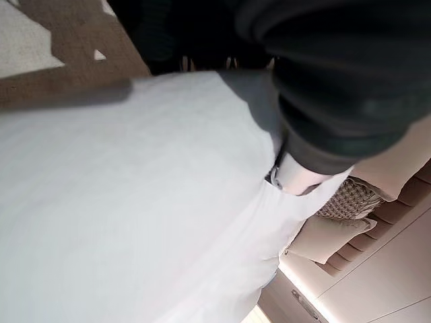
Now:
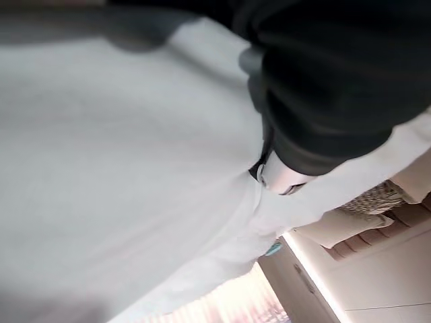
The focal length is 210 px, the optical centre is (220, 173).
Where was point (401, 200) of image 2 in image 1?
[380, 199]
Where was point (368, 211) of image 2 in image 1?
[354, 216]
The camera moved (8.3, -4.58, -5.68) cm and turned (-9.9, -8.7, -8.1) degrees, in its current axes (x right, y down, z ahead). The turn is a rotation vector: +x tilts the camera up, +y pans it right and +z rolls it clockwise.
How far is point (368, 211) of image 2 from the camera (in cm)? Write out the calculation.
In image 1: (354, 216)
Lens distortion: small
Without the rotation = (354, 216) rotated by (9.9, 8.7, 8.1) degrees = (393, 204)
Disparity in x = 393 - 368 = 25 px
Pixels from centre = 393 - 220 = 173 px
Depth = (focal length × move right - pixels from centre × move ahead) / disparity = (210 × 8.3 - 173 × (-5.68)) / 25 = (1743 - (-982.64)) / 25 = 2725.64 / 25 = 109.0 cm
